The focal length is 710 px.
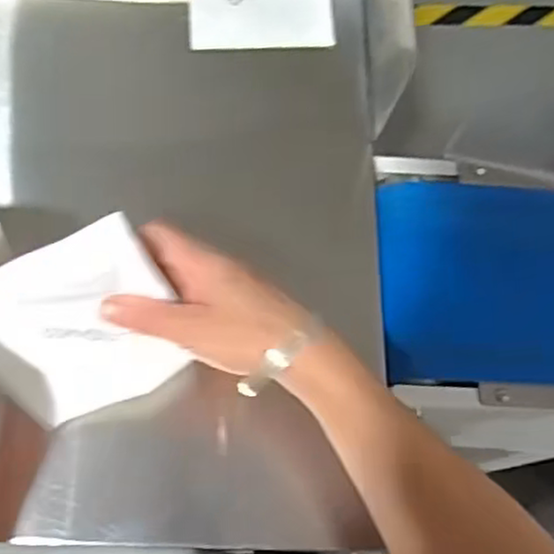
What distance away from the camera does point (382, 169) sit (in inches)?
22.88

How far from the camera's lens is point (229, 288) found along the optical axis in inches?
15.64

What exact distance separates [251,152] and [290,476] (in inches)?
12.42

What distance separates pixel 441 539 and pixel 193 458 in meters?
0.242

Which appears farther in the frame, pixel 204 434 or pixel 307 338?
pixel 204 434

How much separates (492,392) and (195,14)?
1.222 ft

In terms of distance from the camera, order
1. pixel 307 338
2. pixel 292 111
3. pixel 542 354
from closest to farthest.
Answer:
pixel 307 338
pixel 542 354
pixel 292 111

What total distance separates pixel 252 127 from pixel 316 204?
96mm

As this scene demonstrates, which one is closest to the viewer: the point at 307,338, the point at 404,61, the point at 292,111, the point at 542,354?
the point at 307,338

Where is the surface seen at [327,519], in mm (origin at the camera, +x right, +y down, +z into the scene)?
(37, 185, 538)

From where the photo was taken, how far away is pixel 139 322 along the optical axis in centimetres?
40.2

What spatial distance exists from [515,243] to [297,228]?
0.672ft

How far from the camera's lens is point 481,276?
59.4 centimetres

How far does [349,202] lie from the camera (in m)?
0.695

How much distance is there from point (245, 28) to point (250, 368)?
318 millimetres

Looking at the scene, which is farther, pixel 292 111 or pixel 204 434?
pixel 292 111

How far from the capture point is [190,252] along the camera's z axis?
0.400 metres

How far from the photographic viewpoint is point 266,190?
703 millimetres

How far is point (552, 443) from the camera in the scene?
0.727 metres

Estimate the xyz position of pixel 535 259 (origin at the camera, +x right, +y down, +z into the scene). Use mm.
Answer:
(196, -12, 582)

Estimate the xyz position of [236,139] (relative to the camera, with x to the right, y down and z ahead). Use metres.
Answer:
(-0.041, -0.132, 0.696)

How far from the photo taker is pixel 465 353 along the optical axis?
0.599 m

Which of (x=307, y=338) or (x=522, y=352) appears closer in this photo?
(x=307, y=338)
